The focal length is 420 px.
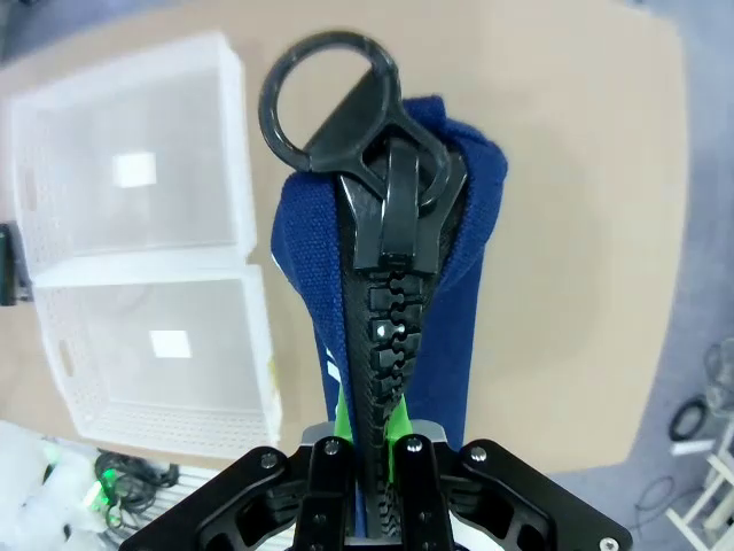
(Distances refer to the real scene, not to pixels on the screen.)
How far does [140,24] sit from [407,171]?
44.3 cm

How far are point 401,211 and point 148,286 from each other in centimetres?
43.4

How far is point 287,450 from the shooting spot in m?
0.496

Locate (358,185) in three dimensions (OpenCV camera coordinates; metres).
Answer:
(-0.003, -0.023, 0.094)

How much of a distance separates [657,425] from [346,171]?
6.861ft

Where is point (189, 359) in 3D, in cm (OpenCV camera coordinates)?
(-21.8, 9.1, 46.2)

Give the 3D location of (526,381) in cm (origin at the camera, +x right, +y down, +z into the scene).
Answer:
(18.3, 11.6, 46.0)

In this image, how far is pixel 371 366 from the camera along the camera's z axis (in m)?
0.101

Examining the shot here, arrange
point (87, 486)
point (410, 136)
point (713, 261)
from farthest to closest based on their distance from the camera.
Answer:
point (713, 261) → point (87, 486) → point (410, 136)

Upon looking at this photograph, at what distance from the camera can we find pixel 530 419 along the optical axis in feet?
1.560

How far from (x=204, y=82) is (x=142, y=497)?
778 millimetres

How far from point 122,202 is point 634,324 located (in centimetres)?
61.7

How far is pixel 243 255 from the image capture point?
39.8 cm

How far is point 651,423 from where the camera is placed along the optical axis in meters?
1.538

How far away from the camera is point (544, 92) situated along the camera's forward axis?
363 millimetres

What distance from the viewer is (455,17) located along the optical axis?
1.126 ft

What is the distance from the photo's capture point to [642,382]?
18.08 inches

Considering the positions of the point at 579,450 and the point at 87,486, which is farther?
the point at 87,486

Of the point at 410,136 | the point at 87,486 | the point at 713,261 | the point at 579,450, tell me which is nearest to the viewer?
the point at 410,136

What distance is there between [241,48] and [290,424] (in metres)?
0.427

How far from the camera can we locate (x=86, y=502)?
63.1 centimetres

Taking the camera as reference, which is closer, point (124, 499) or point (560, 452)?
point (560, 452)

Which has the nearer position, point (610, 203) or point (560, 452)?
point (610, 203)
